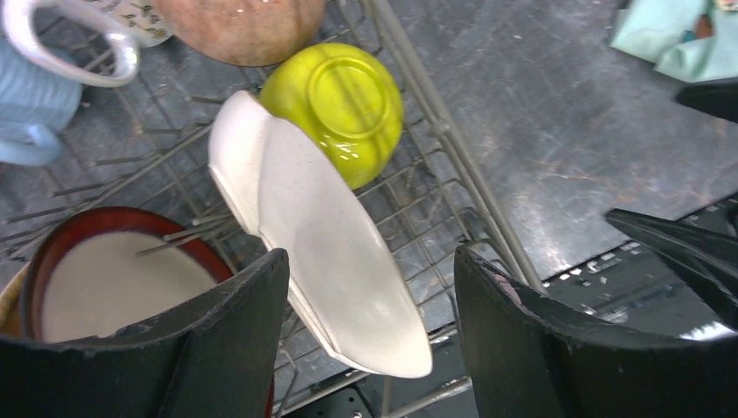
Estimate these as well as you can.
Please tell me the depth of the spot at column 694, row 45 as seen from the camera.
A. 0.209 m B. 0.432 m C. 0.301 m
C.
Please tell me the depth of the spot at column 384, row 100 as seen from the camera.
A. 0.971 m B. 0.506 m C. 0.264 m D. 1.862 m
C.
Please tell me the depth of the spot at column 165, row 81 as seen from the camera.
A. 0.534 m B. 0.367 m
B.
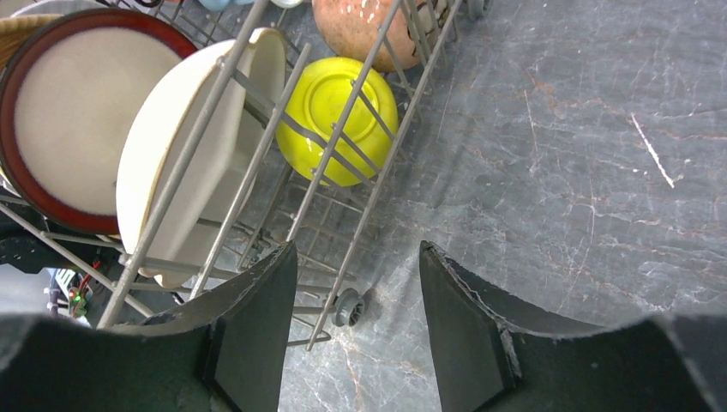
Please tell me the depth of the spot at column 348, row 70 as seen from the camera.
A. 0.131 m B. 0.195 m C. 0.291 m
C.
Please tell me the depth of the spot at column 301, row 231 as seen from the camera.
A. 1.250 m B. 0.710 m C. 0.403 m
C.
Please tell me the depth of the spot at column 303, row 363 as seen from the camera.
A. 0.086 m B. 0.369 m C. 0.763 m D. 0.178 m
B.
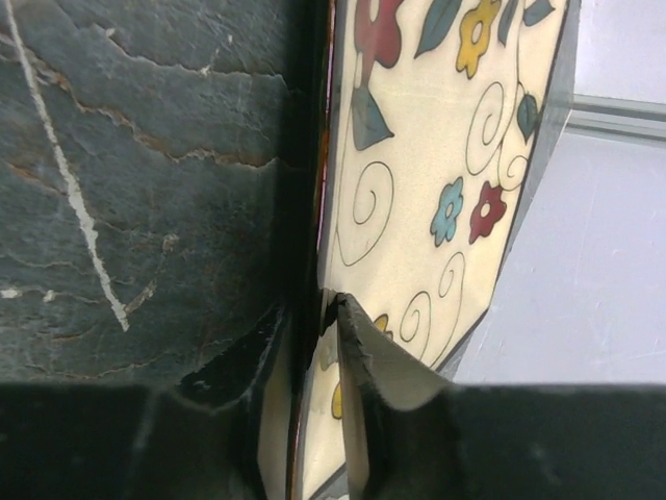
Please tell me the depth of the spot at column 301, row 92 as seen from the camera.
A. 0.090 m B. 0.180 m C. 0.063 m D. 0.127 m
D.
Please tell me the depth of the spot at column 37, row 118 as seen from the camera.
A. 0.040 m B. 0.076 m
B.
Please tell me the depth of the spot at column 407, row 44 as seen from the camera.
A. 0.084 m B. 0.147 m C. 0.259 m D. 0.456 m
B.
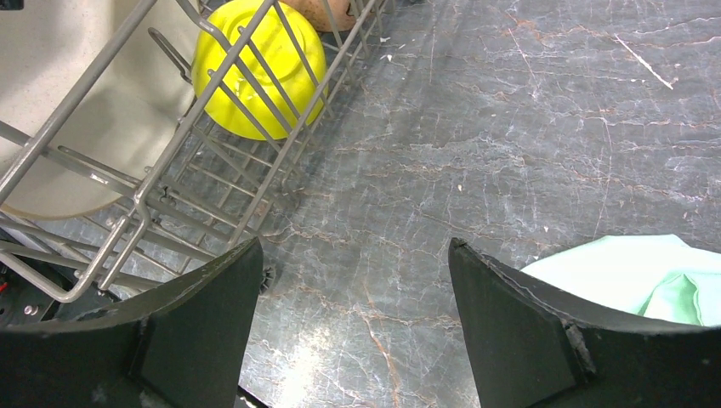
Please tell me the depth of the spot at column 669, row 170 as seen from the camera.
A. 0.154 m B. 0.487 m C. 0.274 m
C.
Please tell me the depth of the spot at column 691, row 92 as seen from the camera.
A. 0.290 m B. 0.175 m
A.
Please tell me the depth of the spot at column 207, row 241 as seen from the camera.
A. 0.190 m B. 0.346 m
B.
